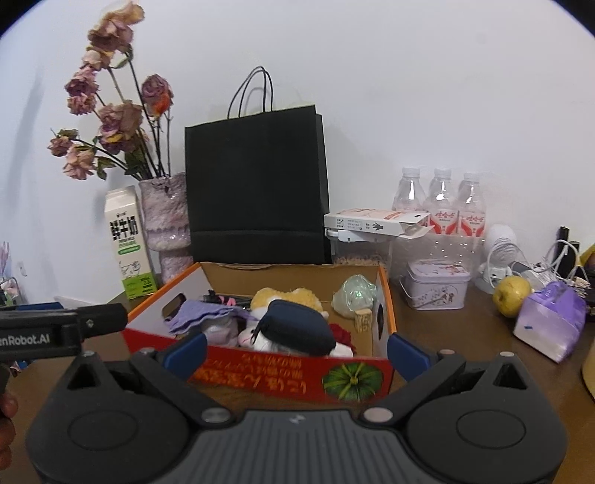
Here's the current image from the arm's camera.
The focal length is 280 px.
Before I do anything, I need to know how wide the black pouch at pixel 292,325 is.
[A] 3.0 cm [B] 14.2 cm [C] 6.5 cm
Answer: [C]
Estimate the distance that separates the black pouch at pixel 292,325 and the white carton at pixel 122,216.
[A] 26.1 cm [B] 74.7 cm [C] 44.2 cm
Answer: [C]
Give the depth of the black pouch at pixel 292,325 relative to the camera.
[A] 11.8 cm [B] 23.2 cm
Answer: [B]
